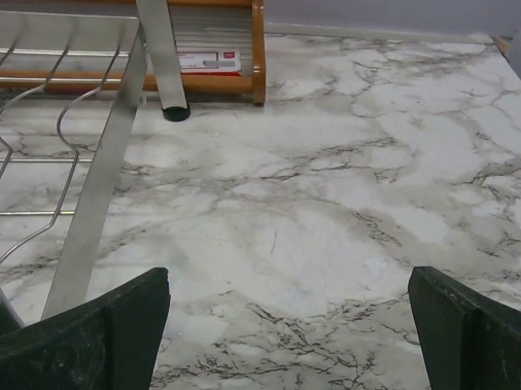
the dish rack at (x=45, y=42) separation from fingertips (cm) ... 28.4
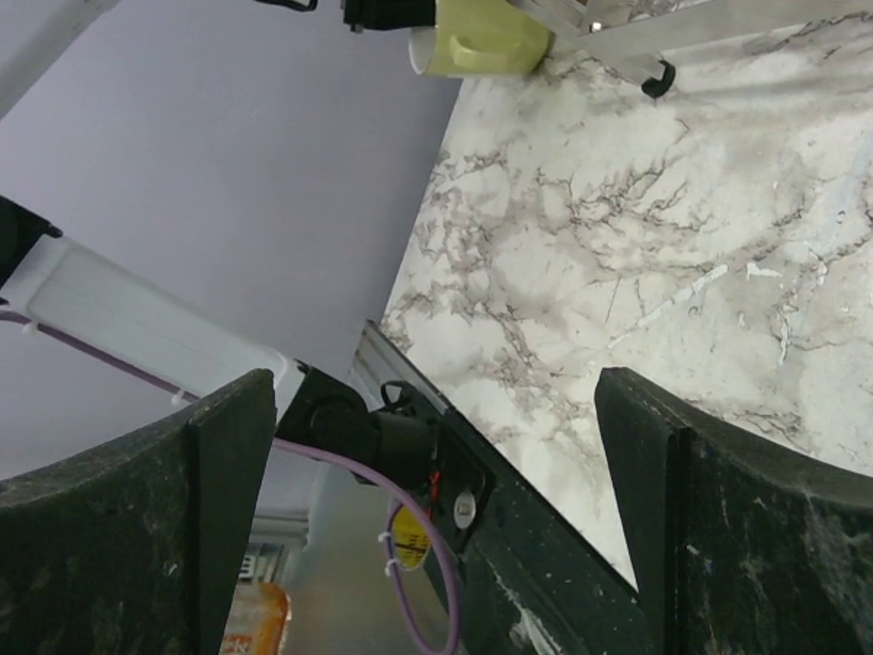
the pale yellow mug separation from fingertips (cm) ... 42.7
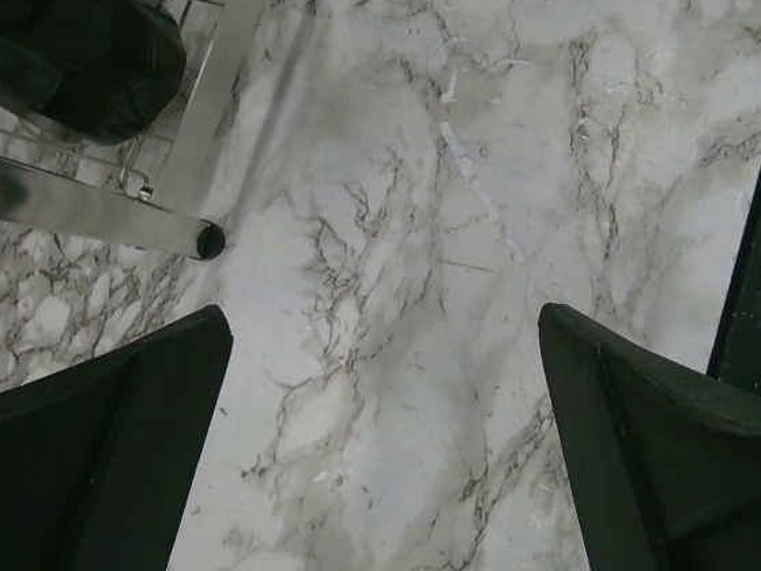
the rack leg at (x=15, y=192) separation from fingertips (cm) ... 12.6
